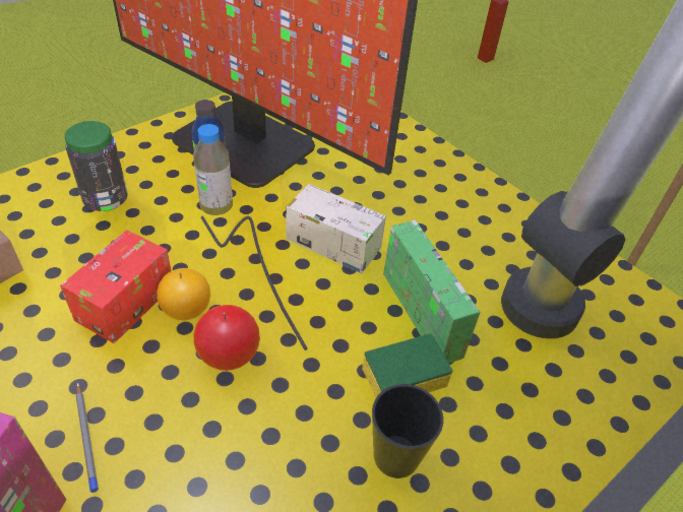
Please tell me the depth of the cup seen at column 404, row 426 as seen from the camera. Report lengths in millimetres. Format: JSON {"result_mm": 721}
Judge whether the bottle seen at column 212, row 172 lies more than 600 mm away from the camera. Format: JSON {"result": true}
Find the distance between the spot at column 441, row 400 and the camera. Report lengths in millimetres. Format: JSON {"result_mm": 777}
